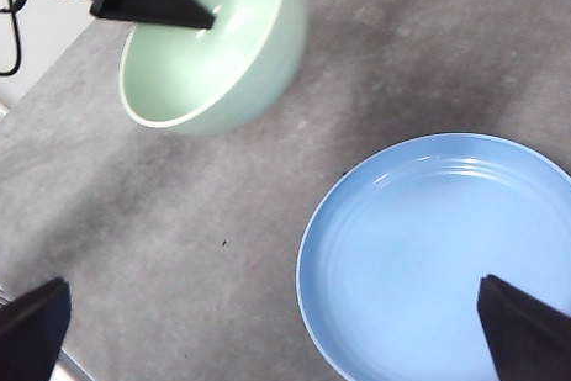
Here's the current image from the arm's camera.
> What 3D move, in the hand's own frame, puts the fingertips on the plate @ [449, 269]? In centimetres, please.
Move the gripper 12 centimeters right, 13 centimeters down and 22 centimeters forward.
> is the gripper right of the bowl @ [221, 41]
yes
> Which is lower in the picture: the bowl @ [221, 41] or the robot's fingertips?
The robot's fingertips are lower in the picture.
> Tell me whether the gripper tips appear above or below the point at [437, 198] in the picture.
The gripper tips appear below the point at [437, 198] in the picture.
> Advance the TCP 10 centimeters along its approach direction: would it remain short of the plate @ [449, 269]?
yes
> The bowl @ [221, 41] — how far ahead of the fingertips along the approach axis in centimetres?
Roughly 32 centimeters.
